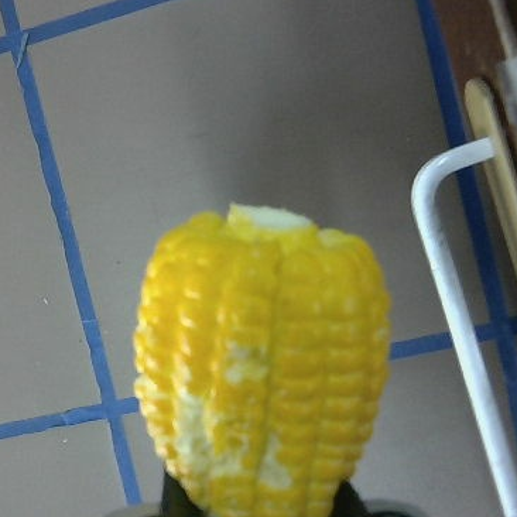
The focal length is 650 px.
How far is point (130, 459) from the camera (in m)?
0.425
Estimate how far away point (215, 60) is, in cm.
39.4
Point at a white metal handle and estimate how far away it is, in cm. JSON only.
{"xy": [476, 151], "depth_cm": 22.8}
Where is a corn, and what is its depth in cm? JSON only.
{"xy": [263, 336], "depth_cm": 11.0}
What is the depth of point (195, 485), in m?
0.119
